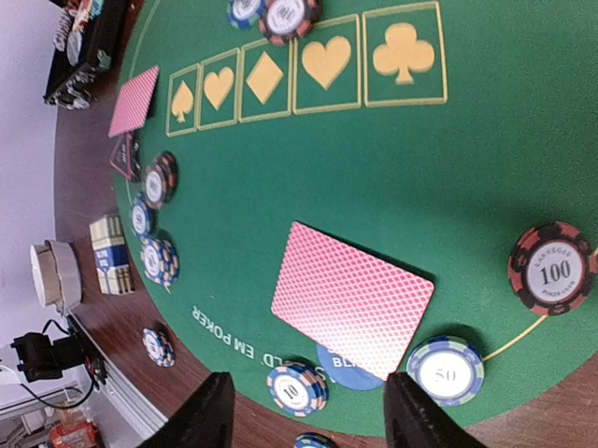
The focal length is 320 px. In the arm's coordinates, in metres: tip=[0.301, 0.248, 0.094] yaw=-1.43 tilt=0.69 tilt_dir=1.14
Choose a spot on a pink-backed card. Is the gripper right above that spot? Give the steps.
Pink-backed card: pixel (360, 305)
Spot straight below the gripper: (392, 318)
Error right in the picture ≈ -0.019 m
Error up in the picture ≈ 0.005 m
Picture right, in the arm's axes = (cos(yaw), sin(yaw)) = (cos(-1.43), sin(-1.43)) = (0.140, -0.990)
Picture up, in the arm's axes = (-sin(yaw), cos(yaw)) = (0.990, 0.140)
Move = error right * picture right + error up * picture up = -0.019 * (0.140, -0.990) + 0.005 * (0.990, 0.140) = (0.002, 0.020) m
New position = tip + move = (0.301, 0.248) + (0.002, 0.020) = (0.303, 0.268) m
Length of the move = sqrt(0.002^2 + 0.020^2) = 0.02010 m
Lined up (within 0.02 m)? 0.02010 >= 0.02, so no
